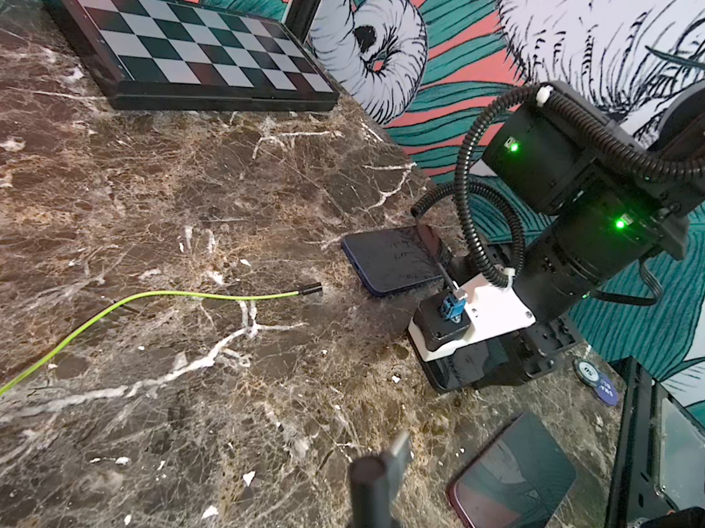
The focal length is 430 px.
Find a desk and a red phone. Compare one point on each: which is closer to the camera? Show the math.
Desk: at (102, 194), depth ~ 32.3 cm
Red phone: at (513, 491), depth ~ 35.8 cm
Comparison: 32.3 < 35.8
Answer: desk
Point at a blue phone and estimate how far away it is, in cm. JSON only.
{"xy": [391, 259], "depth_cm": 45.7}
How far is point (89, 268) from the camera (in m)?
0.285
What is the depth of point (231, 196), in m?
0.394
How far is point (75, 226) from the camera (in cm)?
29.7
